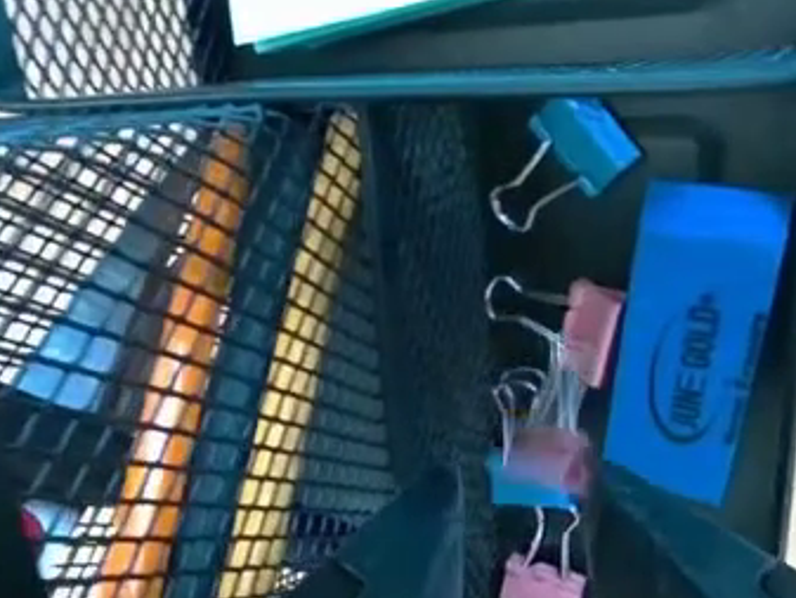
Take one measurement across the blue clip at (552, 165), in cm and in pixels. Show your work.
Real size ≈ 2.5 cm
Edge pixels: (496, 214), (611, 115)
Apparent size = √((611 - 496)² + (214 - 115)²) = 152 px
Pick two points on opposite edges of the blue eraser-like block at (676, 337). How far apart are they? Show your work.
Real size ≈ 2.1 cm
Edge pixels: (624, 327), (758, 354)
Apparent size = √((758 - 624)² + (354 - 327)²) = 137 px
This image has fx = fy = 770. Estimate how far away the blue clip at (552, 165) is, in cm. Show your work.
Distance from the camera = focal length · real size / apparent size = 770 · 2.5 / 152 = 12.7 cm
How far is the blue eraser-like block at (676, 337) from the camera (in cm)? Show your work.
Distance from the camera = focal length · real size / apparent size = 770 · 2.1 / 137 = 11.8 cm
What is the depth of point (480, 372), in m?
0.14
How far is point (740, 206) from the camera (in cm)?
11.5
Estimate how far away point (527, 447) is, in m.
0.14
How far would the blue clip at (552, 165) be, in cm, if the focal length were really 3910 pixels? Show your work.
Distance from the camera = focal length · real size / apparent size = 3910 · 2.5 / 152 = 64.3 cm
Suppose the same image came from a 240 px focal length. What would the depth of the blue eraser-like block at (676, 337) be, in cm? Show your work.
Distance from the camera = focal length · real size / apparent size = 240 · 2.1 / 137 = 3.7 cm
